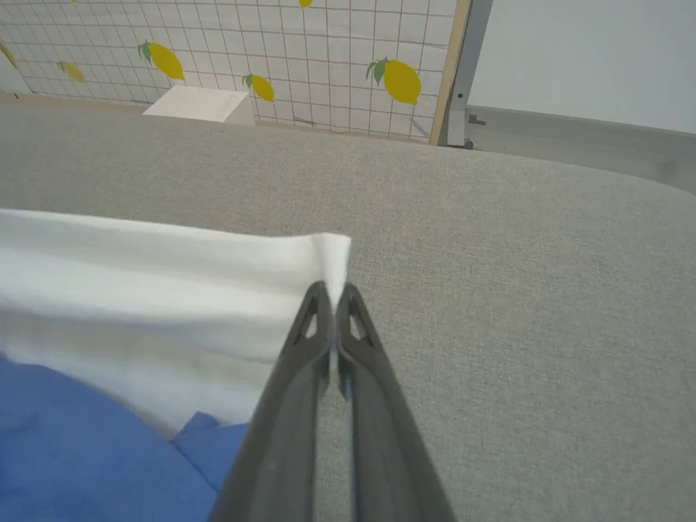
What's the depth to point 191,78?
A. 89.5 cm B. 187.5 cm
A.
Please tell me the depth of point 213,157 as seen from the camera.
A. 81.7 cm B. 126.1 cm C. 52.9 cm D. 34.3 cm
D.
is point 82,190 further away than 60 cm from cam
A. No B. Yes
A.
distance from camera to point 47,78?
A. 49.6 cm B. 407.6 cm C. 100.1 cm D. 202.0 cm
C.
